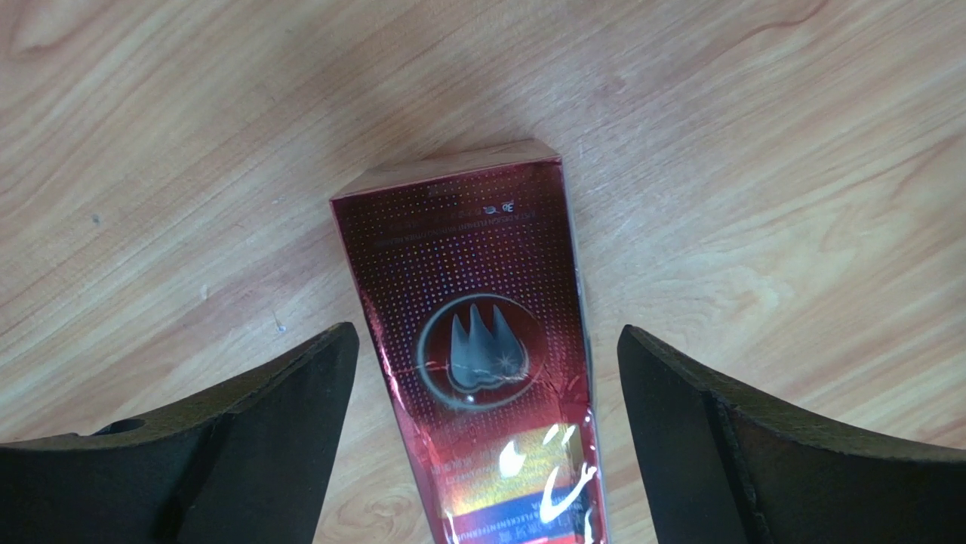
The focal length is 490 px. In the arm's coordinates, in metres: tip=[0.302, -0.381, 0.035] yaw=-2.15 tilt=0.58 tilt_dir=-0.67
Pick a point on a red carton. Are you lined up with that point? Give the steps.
Red carton: at (477, 341)
Where the gripper would land: (487, 339)
Offset right in the image ~ -0.003 m
Offset up in the image ~ 0.009 m
Image right, in the arm's axes = (cos(yaw), sin(yaw)) = (cos(-2.15), sin(-2.15)) = (-0.547, -0.837)
Image up, in the arm's axes = (-sin(yaw), cos(yaw)) = (0.837, -0.547)
Move = offset right * image right + offset up * image up = -0.003 * (-0.547, -0.837) + 0.009 * (0.837, -0.547) = (0.009, -0.002) m
New position = tip + move = (0.302, -0.381) + (0.009, -0.002) = (0.311, -0.383) m
Distance to move = sqrt(0.009**2 + (-0.002)**2) = 0.009 m
Lined up (within 0.02 m)? 0.009 < 0.02, so yes
